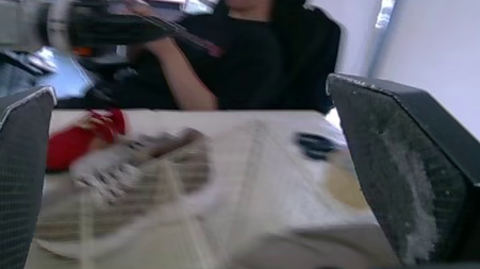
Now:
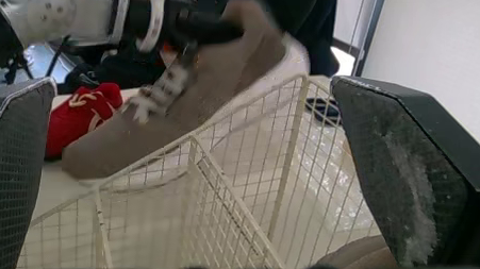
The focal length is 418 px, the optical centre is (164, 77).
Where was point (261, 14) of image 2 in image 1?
moved
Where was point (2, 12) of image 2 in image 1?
moved
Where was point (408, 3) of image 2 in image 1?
[407, 49]
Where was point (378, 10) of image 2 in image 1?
[379, 52]
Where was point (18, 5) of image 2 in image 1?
moved
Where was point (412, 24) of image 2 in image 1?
[409, 69]
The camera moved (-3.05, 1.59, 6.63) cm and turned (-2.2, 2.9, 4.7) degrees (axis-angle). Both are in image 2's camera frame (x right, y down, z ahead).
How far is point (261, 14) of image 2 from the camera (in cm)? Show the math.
Same point in image 1: it moved, so can't triangulate
Depth by eye ~ 39.0 cm
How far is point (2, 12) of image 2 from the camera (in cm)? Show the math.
Same point in image 1: it moved, so can't triangulate
Depth by eye ~ 35.7 cm
